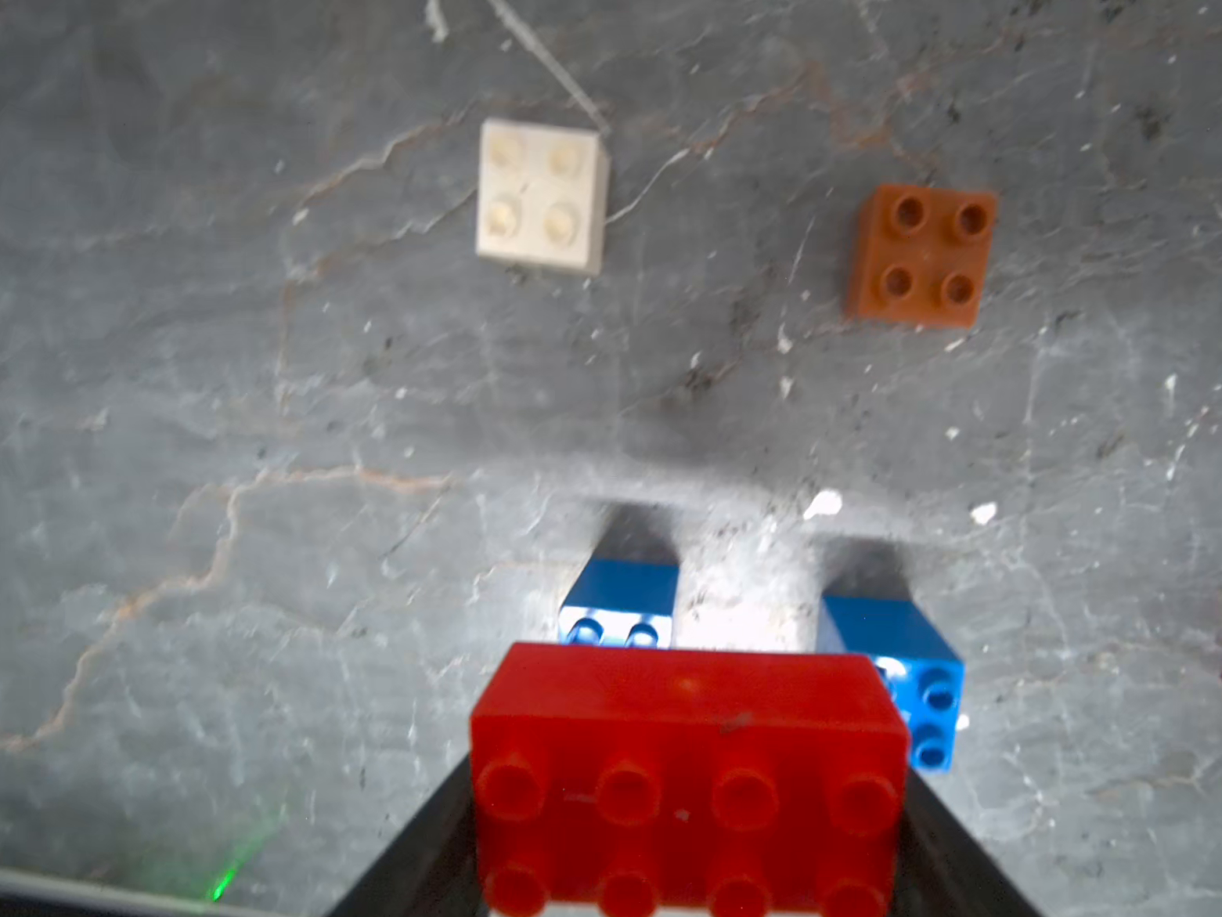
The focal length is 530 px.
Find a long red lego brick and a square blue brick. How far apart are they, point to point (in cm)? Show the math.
Long red lego brick: at (683, 778), depth: about 7.7 cm
Square blue brick: at (620, 601), depth: about 15.3 cm
Difference in the image plane: about 2.0 cm
Depth difference = 15.3 - 7.7 = 7.6 cm
Distance = sqrt(difference in the image plane^2 + depth difference^2) = sqrt(2.0^2 + 7.6^2) = 7.9 cm
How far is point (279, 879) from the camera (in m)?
0.216
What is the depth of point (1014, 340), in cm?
16.3
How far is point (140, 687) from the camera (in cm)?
20.3
